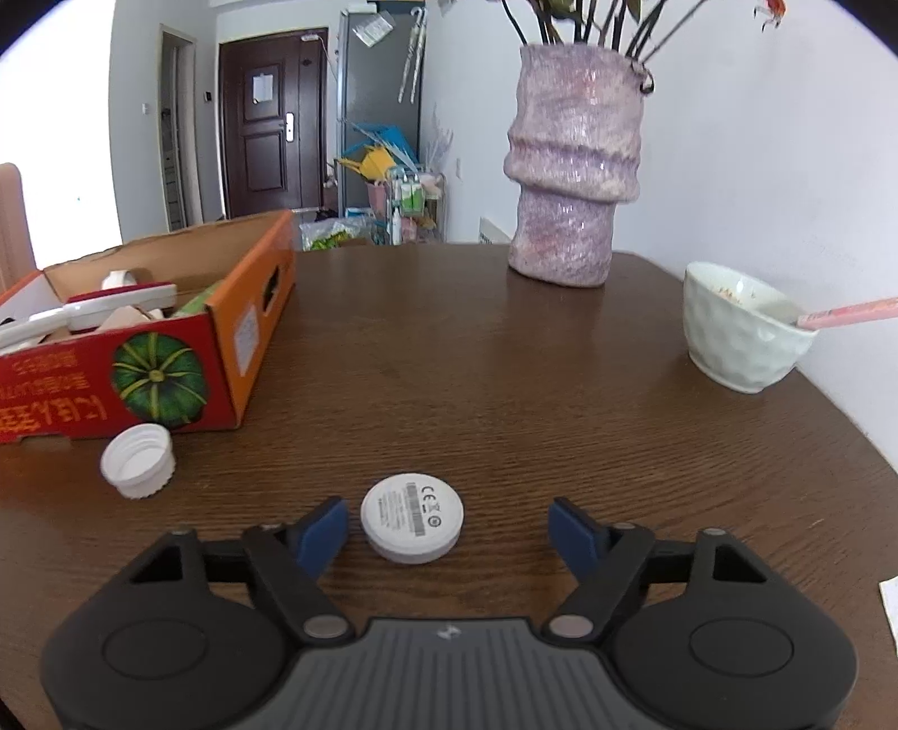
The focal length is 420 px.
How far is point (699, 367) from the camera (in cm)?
28.0
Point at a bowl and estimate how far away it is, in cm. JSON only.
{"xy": [734, 331], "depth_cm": 22.7}
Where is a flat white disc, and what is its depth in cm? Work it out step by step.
Position in the image: (413, 525)
Edge pixels: (359, 513), (462, 524)
Size in the image = √((462 − 359)² + (524 − 513)²) = 104 px
Real size ≈ 4.0 cm
Distance from the camera = focal length × real size / size in the image = 420 × 4.0 / 104 = 16.2 cm
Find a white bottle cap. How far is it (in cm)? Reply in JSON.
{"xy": [137, 460], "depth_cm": 15.7}
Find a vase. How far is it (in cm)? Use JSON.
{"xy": [573, 186], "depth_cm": 31.6}
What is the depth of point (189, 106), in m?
2.444
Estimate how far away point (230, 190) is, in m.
3.598
